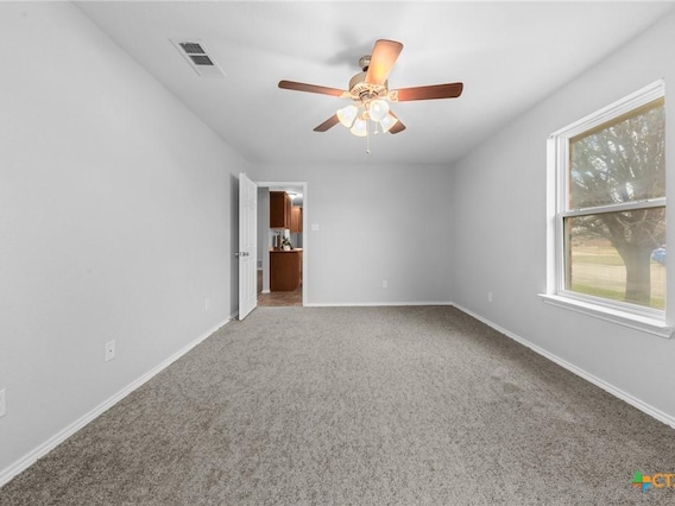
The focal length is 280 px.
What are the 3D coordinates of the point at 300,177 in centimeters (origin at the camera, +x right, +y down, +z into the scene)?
(-59, -126, 464)

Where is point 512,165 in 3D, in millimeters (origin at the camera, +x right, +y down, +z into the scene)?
(1985, -979, 2977)

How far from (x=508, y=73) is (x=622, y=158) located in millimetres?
1065

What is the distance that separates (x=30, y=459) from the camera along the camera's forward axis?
1.40 m

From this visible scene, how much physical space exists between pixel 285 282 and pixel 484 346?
446 cm

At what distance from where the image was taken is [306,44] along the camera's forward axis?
1.87m

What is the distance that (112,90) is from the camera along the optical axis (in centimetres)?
192

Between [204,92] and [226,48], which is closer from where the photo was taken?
[226,48]

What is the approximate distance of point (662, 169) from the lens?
164 centimetres

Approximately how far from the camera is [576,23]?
161cm

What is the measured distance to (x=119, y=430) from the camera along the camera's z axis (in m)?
1.63

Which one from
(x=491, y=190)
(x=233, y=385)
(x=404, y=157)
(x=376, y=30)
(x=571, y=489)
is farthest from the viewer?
(x=404, y=157)

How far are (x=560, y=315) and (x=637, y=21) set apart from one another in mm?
2099

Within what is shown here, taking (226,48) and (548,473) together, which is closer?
(548,473)

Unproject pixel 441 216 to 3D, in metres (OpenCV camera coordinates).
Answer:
(1.83, -0.62, 4.66)

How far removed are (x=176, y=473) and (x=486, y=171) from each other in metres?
4.09

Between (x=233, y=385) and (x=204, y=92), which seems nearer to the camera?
(x=233, y=385)

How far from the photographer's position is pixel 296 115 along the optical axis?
293cm

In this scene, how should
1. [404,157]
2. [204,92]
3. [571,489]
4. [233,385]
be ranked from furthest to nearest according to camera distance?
1. [404,157]
2. [204,92]
3. [233,385]
4. [571,489]

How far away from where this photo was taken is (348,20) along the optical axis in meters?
1.65

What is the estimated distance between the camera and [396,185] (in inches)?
184

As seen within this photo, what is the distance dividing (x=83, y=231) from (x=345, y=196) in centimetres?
348

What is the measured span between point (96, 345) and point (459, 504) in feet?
7.03
